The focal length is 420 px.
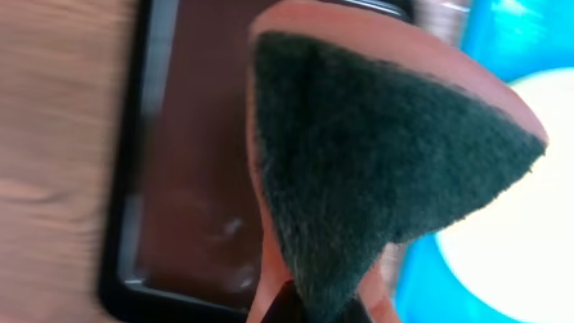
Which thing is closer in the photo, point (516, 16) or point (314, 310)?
point (314, 310)

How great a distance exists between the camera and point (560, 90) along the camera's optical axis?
285 mm

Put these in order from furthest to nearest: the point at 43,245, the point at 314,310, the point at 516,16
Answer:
the point at 43,245, the point at 516,16, the point at 314,310

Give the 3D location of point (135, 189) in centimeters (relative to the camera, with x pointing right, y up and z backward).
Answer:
(-11.6, -2.2, -33.1)

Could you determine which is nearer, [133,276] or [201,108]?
[201,108]

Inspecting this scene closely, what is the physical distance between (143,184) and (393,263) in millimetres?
203

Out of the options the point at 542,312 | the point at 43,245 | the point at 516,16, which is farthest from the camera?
the point at 43,245

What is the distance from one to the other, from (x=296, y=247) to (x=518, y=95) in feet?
0.906

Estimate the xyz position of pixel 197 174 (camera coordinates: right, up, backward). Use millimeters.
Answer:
(-67, -10, -325)

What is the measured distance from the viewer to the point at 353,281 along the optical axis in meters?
0.075

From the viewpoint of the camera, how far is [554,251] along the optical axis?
308 mm

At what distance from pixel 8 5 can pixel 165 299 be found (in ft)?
0.824

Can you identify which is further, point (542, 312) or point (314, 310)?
point (542, 312)

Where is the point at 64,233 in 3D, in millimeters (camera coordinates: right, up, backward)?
(-177, -58, -348)

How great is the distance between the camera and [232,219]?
329mm

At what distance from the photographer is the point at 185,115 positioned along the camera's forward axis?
0.317 meters

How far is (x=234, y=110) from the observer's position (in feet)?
1.028

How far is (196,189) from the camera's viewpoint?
0.327 metres

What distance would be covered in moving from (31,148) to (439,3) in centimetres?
32.7

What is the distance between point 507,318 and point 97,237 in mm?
335

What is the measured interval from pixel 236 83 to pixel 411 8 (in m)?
0.136

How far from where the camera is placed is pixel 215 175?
0.324 metres

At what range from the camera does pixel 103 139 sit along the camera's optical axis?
0.330m
